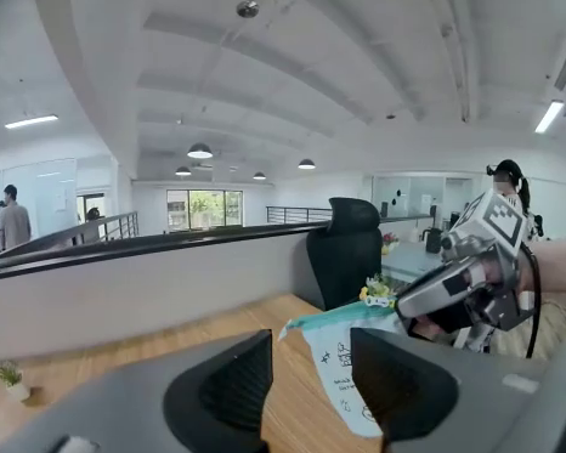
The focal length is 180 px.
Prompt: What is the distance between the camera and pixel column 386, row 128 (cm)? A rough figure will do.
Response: 449cm.

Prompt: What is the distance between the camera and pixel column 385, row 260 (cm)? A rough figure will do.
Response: 113cm.

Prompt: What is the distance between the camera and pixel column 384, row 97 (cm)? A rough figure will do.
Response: 346cm.

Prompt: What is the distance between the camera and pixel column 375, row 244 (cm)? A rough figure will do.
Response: 93cm.

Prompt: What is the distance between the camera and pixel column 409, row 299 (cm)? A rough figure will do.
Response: 15cm.

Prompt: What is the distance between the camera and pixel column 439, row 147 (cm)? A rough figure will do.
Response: 353cm.

